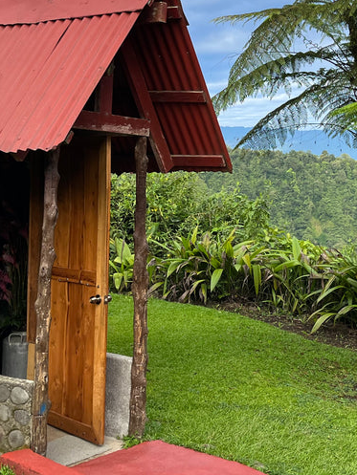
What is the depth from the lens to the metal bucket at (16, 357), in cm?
550.8
